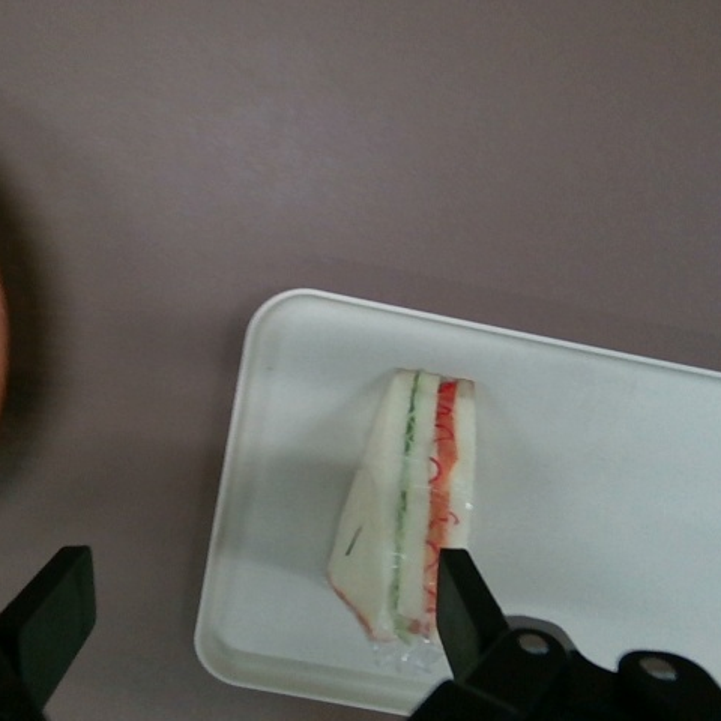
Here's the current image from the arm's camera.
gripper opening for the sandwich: 0.07 m.
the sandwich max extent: 0.15 m.
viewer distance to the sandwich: 0.29 m.
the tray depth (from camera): 0.35 m.
